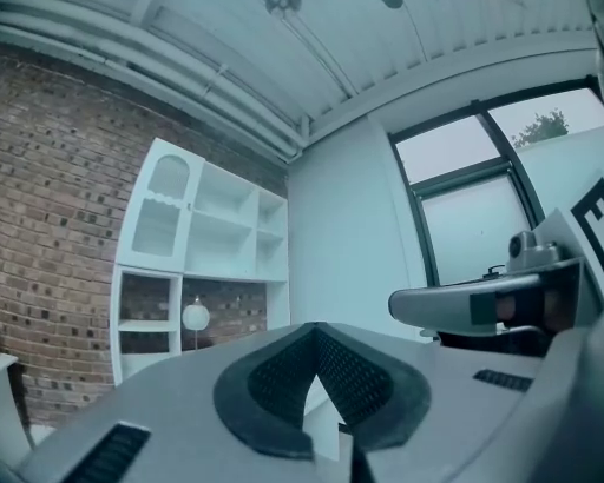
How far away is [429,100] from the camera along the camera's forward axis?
1.11m

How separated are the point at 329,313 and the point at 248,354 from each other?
1.36 metres

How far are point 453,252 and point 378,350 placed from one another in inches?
57.77

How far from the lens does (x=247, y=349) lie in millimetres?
75

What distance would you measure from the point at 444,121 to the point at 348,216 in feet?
4.40

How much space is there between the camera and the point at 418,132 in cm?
134.7

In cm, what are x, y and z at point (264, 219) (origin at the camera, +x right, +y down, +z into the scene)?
(-31.9, -18.6, 150.7)

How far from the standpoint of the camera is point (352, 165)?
4.734 ft

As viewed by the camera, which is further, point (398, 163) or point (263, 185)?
point (263, 185)

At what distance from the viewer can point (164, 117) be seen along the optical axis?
39.84 inches

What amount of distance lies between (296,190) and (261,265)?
0.91m

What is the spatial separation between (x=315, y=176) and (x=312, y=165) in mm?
166

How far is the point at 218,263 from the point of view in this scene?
1.14 meters

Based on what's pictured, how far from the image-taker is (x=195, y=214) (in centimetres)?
88.2

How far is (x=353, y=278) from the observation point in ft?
4.10

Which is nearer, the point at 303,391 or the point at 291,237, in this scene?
the point at 303,391

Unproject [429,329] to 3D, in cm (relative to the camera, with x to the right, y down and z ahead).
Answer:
(8.7, 6.2, 9.9)

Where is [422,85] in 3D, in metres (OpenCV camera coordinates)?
(1.002, -1.314, 0.998)

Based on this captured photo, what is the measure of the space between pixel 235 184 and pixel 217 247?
1.477 feet

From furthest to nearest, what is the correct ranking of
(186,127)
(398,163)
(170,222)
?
(398,163)
(186,127)
(170,222)

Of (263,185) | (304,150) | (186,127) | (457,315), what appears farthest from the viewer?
(304,150)

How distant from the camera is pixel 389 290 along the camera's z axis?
3.494 ft

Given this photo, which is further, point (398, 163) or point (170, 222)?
point (398, 163)
